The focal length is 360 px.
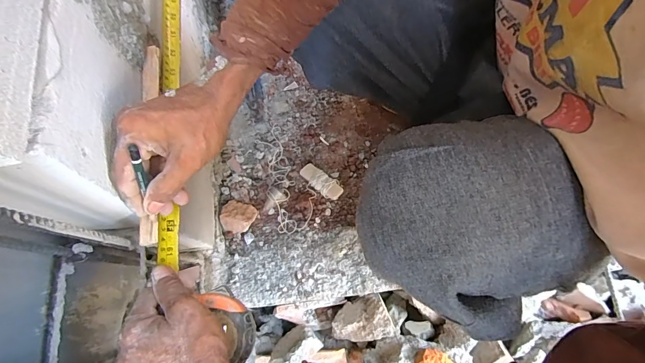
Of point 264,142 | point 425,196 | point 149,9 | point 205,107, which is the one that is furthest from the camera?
point 264,142

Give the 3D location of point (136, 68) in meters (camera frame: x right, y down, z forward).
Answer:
(-0.189, -0.115, 0.362)

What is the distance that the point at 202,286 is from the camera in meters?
0.567

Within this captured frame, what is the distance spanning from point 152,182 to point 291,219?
35.2 centimetres

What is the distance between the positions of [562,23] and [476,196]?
137mm

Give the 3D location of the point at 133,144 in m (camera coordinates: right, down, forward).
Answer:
(-0.147, -0.029, 0.277)

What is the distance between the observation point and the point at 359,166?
2.310 ft

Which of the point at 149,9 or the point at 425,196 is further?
the point at 149,9

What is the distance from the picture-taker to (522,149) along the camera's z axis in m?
0.205

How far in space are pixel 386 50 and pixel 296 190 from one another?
0.337 m

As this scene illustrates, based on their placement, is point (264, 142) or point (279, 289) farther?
point (264, 142)

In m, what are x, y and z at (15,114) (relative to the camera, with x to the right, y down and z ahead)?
(-0.174, -0.038, 0.201)

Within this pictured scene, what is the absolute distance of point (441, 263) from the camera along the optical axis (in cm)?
19.9

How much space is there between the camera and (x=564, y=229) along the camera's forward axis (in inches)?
8.10

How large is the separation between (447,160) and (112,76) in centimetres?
29.0

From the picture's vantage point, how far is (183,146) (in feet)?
0.969

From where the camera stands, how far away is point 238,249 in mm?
615

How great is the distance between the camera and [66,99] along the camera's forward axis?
0.246 metres

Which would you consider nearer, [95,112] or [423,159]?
[423,159]

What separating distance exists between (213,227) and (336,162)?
0.260m

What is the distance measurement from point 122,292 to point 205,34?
46.0cm

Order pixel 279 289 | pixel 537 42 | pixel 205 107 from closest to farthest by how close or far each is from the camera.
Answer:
pixel 537 42, pixel 205 107, pixel 279 289

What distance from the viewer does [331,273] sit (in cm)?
59.4
